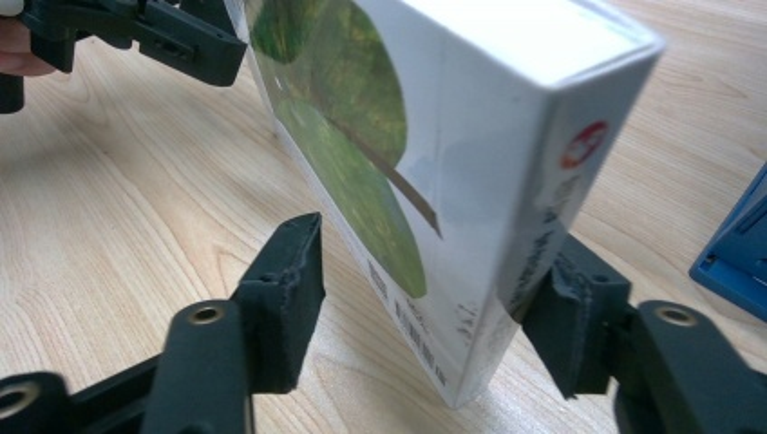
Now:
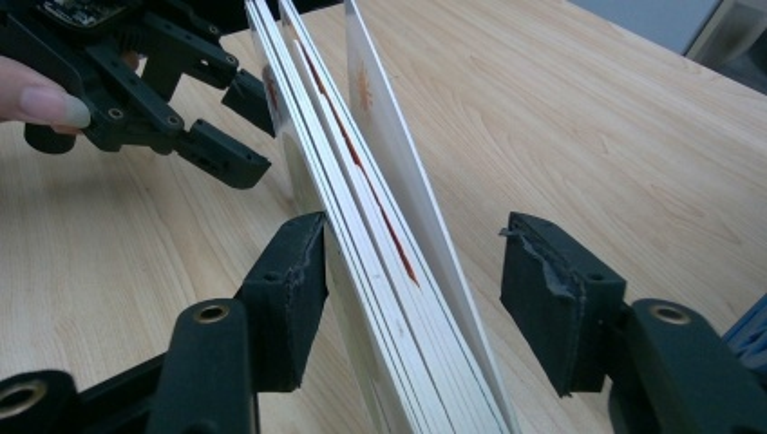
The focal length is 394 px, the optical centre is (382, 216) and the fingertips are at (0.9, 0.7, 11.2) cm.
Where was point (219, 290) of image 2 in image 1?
[202, 230]
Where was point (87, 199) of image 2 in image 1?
[38, 173]
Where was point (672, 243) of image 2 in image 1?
[677, 107]
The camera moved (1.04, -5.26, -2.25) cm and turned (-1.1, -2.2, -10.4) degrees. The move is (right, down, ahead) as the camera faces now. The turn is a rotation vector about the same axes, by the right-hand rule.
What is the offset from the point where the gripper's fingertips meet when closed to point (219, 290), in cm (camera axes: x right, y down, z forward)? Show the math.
Match in image 1: (202, 230)
Lens distortion: small
With the camera's turn undone = (202, 230) rotated by (1.1, 2.2, 10.4) degrees = (221, 191)
Parallax in y = 191 - 290 = -99 px
Pixels from centre = 191 - 216 = -25 px
Depth = (focal length * move down - pixels from centre * move ahead) / parallax = (394 * (-5.26) - (-25) * (-2.25)) / (-99) = (-2072.44 - 56.25) / (-99) = -2128.69 / (-99) = 21.5 cm
Right of the camera = (x - centre x) * depth / focal length = (219 - 382) * 21.5 / 394 = -8.9 cm
Down from the camera = (y - centre y) * depth / focal length = (290 - 216) * 21.5 / 394 = 4.0 cm
Offset = (right, down, depth) - fingertips = (-8.9, 4.0, 21.5) - (0.9, 0.7, 11.2) = (-9.8, 3.3, 10.3) cm
Between the fingers? no
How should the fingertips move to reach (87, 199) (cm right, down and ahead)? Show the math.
Match in image 1: (38, 173)
Lens distortion: small
With the camera's turn undone = (38, 173) rotated by (1.1, 2.2, 10.4) degrees = (76, 108)
Parallax in y = 108 - 199 = -91 px
Pixels from centre = 108 - 216 = -108 px
Depth = (focal length * move down - pixels from centre * move ahead) / parallax = (394 * (-5.26) - (-108) * (-2.25)) / (-91) = (-2072.44 - 243) / (-91) = -2315.44 / (-91) = 25.4 cm
Right of the camera ~ -19.2 cm
Down from the camera ~ -1.1 cm
Offset = (right, down, depth) - fingertips = (-19.2, -1.1, 25.4) - (0.9, 0.7, 11.2) = (-20.1, -1.8, 14.2) cm
Between the fingers? no
